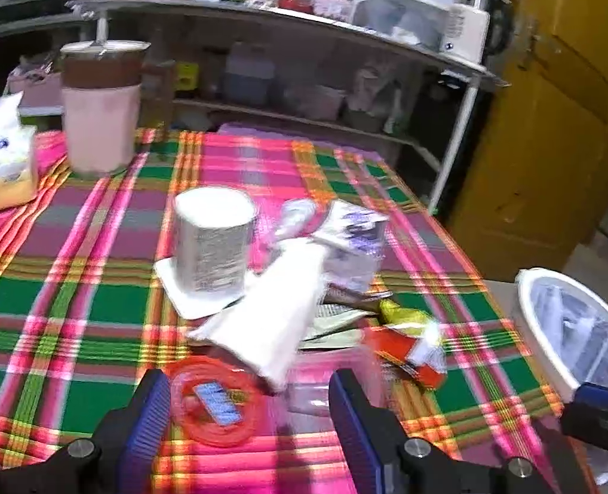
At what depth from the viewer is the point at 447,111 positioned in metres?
1.20

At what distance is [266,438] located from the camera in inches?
6.25

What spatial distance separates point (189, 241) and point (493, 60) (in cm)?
116.2

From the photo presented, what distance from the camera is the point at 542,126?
1020 mm

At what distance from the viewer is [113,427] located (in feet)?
0.24

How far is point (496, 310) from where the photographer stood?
0.30m

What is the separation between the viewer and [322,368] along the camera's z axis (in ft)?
0.67

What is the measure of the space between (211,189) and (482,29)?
972 mm

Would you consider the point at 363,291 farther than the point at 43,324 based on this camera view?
Yes

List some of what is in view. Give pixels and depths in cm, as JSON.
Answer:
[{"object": "red lid", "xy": [218, 404], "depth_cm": 14.2}]

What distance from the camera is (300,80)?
1.21 m

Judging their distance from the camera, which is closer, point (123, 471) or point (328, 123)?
point (123, 471)

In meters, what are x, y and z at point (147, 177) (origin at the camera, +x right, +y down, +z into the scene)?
(-0.158, -0.074, 0.347)

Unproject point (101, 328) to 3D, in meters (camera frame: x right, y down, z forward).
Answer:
(-0.116, 0.046, 0.185)

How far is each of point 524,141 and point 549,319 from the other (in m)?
0.89

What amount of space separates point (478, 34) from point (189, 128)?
1.00 metres

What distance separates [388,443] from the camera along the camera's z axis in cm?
7.9

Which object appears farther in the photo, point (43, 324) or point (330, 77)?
point (330, 77)
